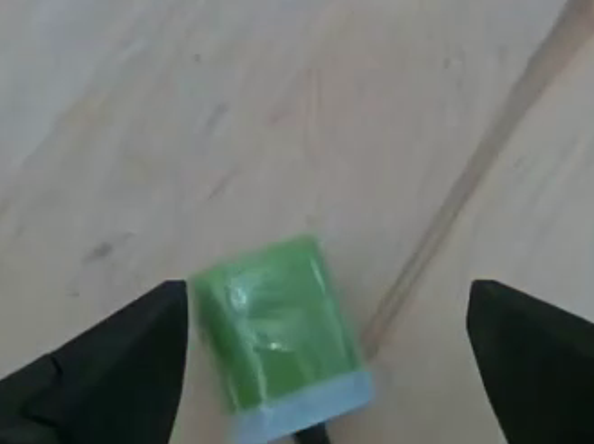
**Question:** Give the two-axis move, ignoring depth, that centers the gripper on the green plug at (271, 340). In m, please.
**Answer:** Left: 0.010 meters; down: 0.005 meters.

